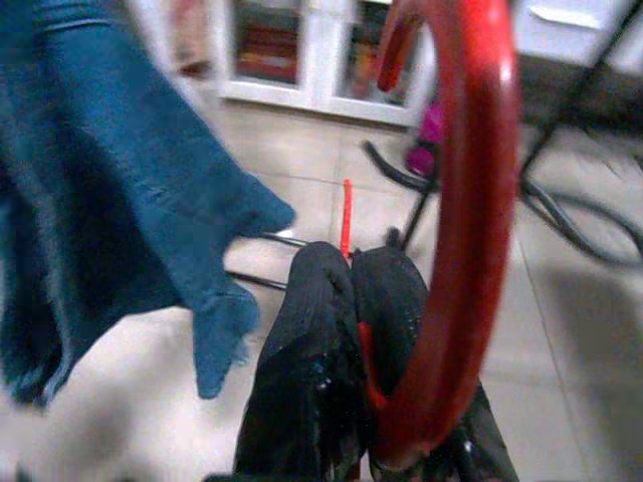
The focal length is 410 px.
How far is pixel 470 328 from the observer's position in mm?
64

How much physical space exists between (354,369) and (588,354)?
3.460ft

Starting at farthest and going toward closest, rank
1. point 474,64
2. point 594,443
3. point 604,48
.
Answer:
point 594,443
point 604,48
point 474,64

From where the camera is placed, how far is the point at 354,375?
6.0cm

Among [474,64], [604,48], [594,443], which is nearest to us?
[474,64]

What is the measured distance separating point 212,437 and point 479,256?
2.654ft

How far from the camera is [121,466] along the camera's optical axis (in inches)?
27.96

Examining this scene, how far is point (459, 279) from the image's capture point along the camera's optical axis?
6.4cm

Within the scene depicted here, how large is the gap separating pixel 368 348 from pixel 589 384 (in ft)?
3.352

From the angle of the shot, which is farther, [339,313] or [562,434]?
[562,434]

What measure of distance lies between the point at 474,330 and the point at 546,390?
954mm

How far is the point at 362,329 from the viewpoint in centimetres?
6.8

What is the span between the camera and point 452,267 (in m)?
0.064

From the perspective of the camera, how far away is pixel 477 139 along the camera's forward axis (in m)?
0.062

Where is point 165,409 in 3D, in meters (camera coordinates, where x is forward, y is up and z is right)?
(0.770, -0.335, -0.301)

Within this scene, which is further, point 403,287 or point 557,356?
point 557,356

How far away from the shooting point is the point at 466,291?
0.208 feet

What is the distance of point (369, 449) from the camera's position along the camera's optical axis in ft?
0.211

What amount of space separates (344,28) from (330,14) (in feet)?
0.174

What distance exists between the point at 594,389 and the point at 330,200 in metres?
0.757

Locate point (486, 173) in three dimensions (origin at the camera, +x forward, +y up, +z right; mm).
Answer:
(62, 10, 26)

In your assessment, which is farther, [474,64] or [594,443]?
[594,443]

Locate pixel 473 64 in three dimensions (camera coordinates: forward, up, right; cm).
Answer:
(6.2, 2.6, 2.4)
